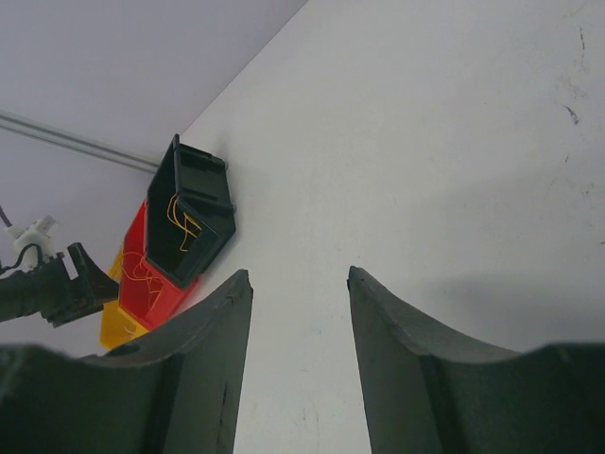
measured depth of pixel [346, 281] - 11.3 inches.
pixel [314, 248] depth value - 13.5 inches.
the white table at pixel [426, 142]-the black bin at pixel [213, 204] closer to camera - The white table.
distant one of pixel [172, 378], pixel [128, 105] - Pixel [128, 105].
